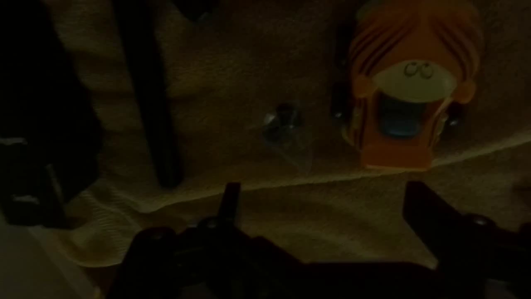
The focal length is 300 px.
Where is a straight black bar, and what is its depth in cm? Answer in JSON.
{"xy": [147, 96], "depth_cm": 25.0}
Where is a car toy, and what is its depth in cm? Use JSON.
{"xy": [408, 96], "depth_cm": 18.1}
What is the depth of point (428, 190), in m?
0.142
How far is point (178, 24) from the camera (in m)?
0.227
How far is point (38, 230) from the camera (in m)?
0.382
